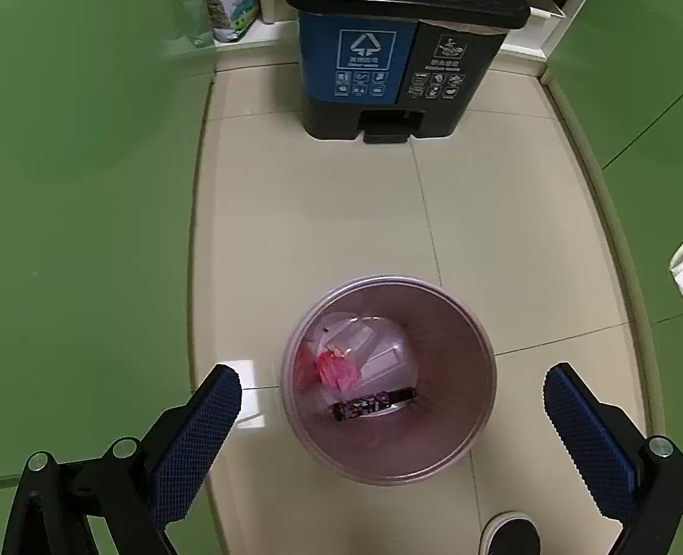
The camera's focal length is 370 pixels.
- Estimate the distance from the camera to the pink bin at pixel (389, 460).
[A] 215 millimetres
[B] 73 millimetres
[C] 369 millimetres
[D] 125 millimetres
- [C]
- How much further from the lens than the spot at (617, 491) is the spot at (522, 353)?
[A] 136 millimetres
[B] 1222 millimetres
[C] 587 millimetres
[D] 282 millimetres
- [C]
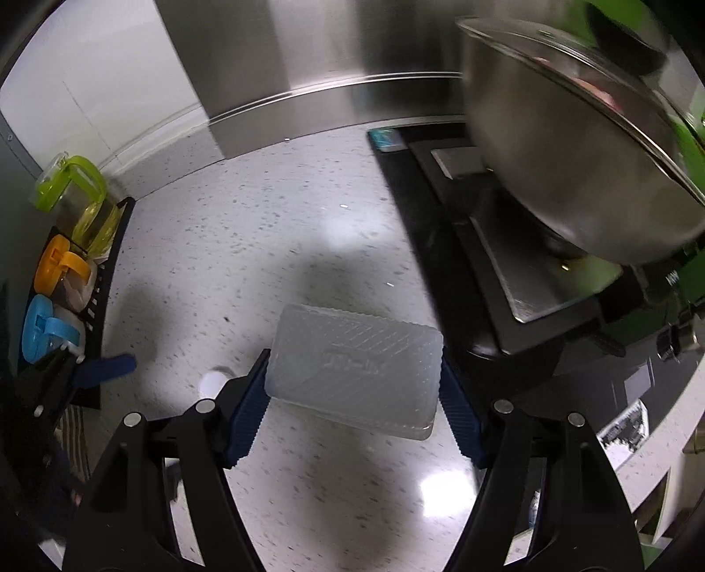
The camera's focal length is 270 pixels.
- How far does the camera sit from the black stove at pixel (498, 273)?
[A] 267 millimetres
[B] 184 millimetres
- [B]
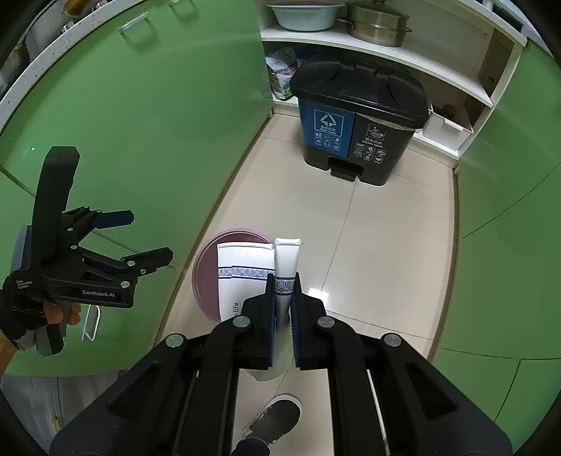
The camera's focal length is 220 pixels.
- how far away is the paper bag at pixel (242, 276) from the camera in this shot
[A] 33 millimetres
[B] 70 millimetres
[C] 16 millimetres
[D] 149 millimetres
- [D]
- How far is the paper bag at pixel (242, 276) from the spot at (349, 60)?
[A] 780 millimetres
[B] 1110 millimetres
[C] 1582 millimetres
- [A]
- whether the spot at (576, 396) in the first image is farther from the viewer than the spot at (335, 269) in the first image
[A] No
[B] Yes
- [A]
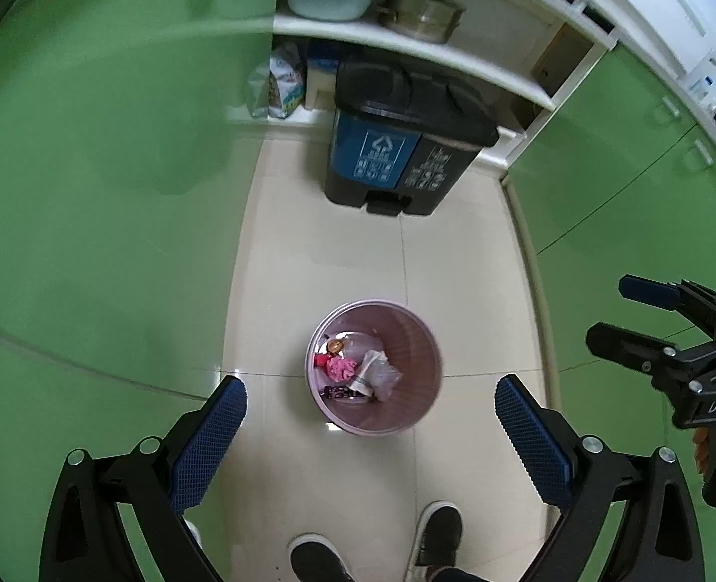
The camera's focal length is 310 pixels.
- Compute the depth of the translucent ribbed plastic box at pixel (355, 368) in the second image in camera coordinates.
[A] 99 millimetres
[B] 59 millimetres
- [A]
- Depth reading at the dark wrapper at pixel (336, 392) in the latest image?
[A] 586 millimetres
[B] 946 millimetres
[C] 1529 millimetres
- [A]
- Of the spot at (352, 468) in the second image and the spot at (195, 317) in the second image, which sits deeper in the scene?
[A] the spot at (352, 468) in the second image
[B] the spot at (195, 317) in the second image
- [B]
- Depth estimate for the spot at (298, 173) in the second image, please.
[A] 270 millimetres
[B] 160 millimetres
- [A]
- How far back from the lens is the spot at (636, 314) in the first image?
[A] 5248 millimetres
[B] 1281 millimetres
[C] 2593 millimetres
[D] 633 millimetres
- [D]
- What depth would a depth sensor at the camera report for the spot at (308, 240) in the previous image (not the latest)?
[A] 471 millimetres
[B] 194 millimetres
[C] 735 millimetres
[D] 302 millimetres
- [C]
